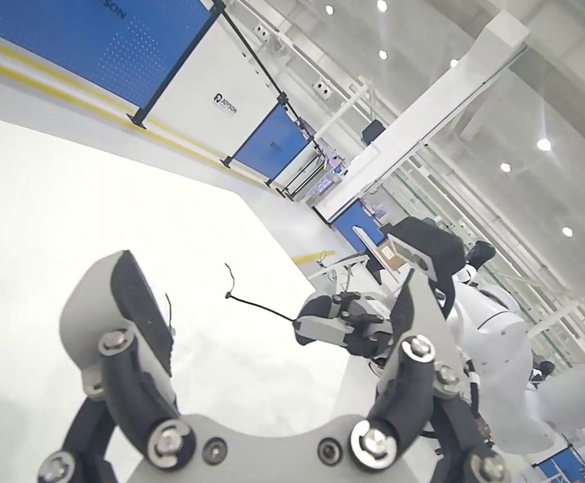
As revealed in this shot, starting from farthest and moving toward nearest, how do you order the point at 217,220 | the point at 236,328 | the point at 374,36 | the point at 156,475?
the point at 374,36 > the point at 217,220 > the point at 236,328 > the point at 156,475

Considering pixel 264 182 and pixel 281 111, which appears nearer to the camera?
pixel 281 111

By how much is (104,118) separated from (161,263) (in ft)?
8.17

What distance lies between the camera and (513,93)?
3.80 m

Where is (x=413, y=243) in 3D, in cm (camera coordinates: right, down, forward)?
(10.4, 0.2, 24.5)

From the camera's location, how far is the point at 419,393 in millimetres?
70

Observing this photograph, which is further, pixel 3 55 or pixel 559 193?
pixel 559 193

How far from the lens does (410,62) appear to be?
14.664ft

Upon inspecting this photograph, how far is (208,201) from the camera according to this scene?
2.314 ft

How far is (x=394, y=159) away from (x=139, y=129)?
3.28m

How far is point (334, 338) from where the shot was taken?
262mm

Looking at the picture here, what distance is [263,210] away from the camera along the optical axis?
12.317 ft

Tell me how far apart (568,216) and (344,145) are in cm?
370.3

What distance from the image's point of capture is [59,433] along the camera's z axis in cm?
16.3

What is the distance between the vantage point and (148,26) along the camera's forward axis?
1961 mm

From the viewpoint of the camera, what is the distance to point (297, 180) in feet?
17.13

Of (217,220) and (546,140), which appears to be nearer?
(217,220)

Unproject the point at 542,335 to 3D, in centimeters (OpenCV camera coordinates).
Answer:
(444.1, 165.6, 483.2)

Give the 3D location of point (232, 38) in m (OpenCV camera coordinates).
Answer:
(-0.574, -1.930, 2.614)

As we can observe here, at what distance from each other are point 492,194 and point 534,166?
2.980ft

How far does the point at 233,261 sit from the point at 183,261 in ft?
0.47

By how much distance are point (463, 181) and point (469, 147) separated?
0.60 m

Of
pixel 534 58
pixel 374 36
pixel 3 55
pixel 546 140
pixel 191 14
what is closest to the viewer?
pixel 3 55
